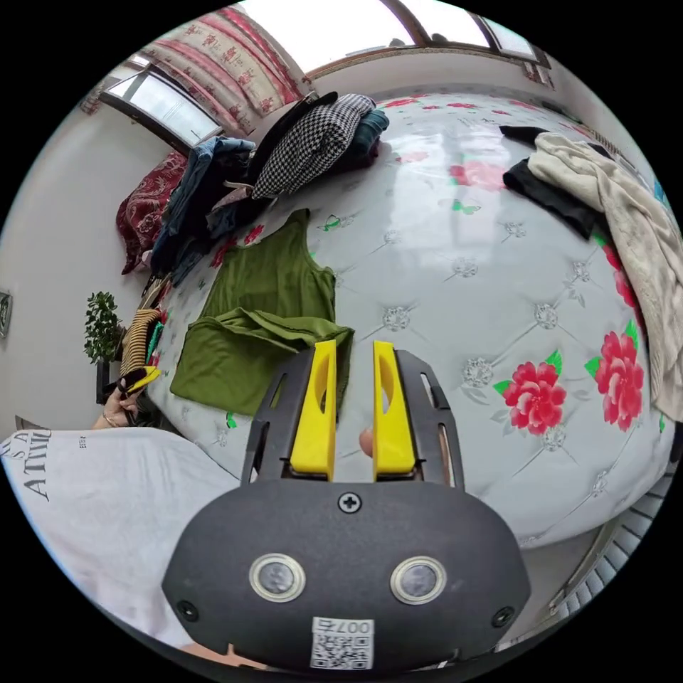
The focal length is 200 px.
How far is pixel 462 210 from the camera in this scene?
24.0 centimetres

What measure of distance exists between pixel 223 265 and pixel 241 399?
424mm

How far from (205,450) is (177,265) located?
2.784 ft

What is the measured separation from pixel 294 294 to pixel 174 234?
61.3 cm

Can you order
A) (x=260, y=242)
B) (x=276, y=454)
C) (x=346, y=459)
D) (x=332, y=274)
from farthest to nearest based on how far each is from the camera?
(x=260, y=242)
(x=332, y=274)
(x=346, y=459)
(x=276, y=454)

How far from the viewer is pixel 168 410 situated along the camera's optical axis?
45.7 centimetres

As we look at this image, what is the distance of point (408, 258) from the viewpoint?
25.5cm

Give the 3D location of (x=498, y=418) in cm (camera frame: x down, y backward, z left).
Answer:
(7.2, -16.1, -16.3)

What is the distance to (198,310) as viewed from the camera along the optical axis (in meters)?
0.522

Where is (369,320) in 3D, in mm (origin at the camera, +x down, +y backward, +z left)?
(-36, -254, -38)

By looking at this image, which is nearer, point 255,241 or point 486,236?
point 486,236

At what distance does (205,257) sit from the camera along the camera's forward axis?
0.665 m

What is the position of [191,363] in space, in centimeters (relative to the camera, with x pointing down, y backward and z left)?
(3.9, -43.5, 38.4)

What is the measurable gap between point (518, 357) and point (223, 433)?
457 millimetres

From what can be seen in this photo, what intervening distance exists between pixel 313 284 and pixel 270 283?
0.342ft

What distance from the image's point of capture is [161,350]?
620 mm

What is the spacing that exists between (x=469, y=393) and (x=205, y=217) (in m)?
0.764

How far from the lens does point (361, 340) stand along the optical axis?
0.250 m

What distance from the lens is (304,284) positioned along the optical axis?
0.313 meters

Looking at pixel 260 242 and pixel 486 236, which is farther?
pixel 260 242

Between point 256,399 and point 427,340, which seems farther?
point 256,399

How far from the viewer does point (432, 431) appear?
0.067 m

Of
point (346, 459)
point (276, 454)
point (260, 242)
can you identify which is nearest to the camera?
point (276, 454)
